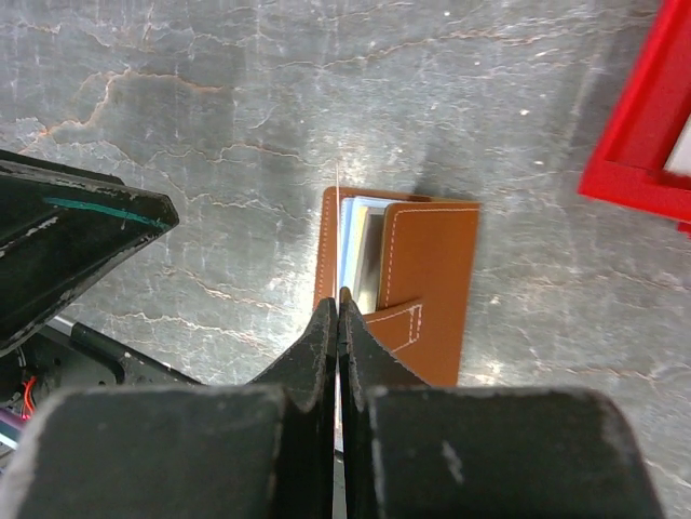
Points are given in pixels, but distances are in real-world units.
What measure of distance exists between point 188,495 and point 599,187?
19.1 centimetres

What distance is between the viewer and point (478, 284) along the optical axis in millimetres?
227

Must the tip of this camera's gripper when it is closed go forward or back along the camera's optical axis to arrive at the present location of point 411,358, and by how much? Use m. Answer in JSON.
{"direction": "forward", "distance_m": 0.034}

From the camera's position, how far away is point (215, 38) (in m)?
0.244

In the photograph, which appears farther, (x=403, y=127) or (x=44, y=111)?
(x=44, y=111)

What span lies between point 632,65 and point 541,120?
0.044 metres

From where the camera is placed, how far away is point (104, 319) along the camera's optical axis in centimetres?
29.6

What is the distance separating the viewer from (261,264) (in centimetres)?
25.8

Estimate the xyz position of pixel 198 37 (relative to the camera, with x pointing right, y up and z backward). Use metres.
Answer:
(-0.086, 0.132, -0.247)

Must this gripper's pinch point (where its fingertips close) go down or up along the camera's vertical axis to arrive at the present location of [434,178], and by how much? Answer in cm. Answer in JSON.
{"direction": "up", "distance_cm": 6.1}

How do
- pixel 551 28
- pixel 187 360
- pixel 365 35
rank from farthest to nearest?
1. pixel 187 360
2. pixel 365 35
3. pixel 551 28

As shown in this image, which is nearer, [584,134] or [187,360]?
[584,134]

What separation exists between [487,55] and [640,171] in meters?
0.094

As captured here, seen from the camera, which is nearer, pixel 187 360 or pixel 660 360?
pixel 660 360

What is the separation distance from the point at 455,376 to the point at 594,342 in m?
0.073

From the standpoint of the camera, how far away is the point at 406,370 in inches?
3.47

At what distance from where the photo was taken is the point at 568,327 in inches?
8.59

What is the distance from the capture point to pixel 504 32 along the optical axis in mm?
206

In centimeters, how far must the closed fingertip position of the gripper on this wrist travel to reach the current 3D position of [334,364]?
5.7

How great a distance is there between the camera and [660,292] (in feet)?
0.673

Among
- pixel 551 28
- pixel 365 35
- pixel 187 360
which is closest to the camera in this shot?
pixel 551 28

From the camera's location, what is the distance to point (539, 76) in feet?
0.672

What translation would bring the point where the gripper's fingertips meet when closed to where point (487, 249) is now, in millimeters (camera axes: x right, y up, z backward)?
(78, 24, -74)

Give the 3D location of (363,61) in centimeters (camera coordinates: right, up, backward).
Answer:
(1.1, 10.7, -22.5)

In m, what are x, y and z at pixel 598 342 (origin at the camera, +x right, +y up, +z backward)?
(0.131, -0.042, -0.216)

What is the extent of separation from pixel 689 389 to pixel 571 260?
8.6 cm

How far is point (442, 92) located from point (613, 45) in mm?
79
